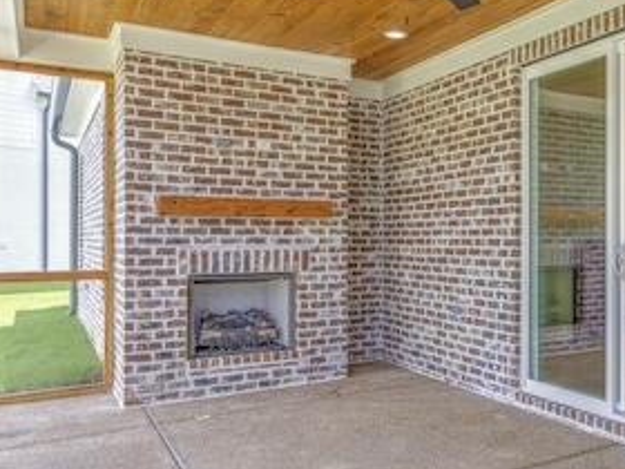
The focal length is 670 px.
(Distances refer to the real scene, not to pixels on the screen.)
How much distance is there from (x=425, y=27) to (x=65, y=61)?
8.94 feet

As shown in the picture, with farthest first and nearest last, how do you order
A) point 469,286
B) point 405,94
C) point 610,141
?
point 405,94, point 469,286, point 610,141

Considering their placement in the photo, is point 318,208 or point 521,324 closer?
point 521,324

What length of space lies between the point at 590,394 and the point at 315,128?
303cm

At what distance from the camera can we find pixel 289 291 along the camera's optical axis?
5602 mm

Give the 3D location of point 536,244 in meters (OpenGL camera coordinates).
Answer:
(1.56, -0.07, -4.46)

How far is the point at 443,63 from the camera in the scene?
18.0 ft

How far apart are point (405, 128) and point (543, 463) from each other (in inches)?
137

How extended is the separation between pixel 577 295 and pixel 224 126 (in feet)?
9.59

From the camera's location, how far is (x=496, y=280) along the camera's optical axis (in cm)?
472

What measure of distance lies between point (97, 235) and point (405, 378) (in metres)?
2.68

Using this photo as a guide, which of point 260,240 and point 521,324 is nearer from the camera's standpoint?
point 521,324

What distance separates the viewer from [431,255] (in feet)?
18.4

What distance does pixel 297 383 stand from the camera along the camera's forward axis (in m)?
5.50

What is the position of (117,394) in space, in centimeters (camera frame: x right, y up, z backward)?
(-135, -116, -536)

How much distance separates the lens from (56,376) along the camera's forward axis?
5.62m

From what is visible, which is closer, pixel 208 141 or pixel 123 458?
pixel 123 458

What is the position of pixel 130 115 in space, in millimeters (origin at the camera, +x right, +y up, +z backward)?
(-1214, 841, -5136)

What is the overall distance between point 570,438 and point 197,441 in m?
2.17

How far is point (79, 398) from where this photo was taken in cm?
544

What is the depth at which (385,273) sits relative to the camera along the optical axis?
20.9 ft

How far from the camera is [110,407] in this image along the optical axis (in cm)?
511

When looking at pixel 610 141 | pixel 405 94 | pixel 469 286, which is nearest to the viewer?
pixel 610 141
